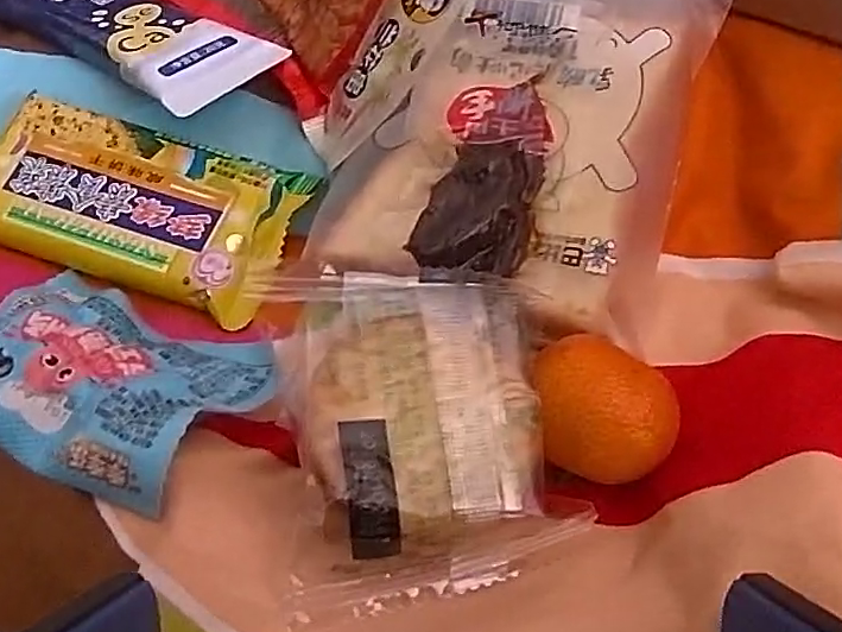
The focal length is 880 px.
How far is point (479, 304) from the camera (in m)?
0.18
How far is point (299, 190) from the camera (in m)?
0.26
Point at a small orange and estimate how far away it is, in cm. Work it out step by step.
Pixel: (607, 410)
Edge pixels: (596, 336), (620, 484)
Size in pixels = sqrt((620 - 596)^2 + (484 - 336)^2) = 150 px
Actual size ≈ 3.3 cm
Distance from the camera = focal length * actual size / size in pixels = 880 * 3.3 / 150 = 19.4 cm
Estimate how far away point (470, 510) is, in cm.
16.7
